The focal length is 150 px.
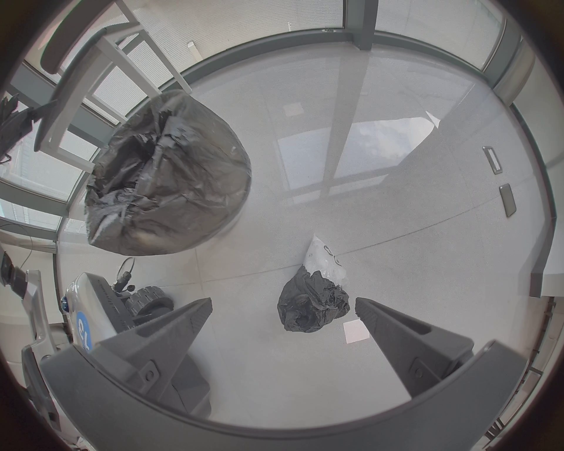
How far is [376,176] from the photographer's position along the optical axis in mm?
310

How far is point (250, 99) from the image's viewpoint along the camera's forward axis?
41.7 cm

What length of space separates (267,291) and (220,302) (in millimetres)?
127

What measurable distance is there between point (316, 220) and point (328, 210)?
1.32 inches

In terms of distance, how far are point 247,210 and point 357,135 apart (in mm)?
341

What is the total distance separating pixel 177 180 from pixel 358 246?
1.061 feet

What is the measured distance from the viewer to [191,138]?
0.122 meters

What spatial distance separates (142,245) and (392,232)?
1.410ft

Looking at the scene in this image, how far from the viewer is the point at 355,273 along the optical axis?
28.9cm

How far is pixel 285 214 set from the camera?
1.102 feet

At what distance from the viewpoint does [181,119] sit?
11.8 centimetres

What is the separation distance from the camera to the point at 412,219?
0.280 meters

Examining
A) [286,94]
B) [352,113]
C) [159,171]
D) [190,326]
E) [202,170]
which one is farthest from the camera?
[286,94]

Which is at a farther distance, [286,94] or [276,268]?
[286,94]

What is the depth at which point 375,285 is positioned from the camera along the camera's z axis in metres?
0.276

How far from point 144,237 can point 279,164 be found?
0.312 m

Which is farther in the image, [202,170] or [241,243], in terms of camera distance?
[241,243]

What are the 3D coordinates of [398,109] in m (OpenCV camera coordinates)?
(0.358, -0.357, 0.323)

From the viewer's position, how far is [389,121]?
323 millimetres

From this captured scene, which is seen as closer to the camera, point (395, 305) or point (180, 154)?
point (180, 154)

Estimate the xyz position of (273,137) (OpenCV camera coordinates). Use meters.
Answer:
(-0.022, -0.236, 0.374)

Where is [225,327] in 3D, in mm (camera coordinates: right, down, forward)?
(-138, 251, 318)

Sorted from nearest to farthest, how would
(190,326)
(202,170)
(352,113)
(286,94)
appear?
(190,326), (202,170), (352,113), (286,94)
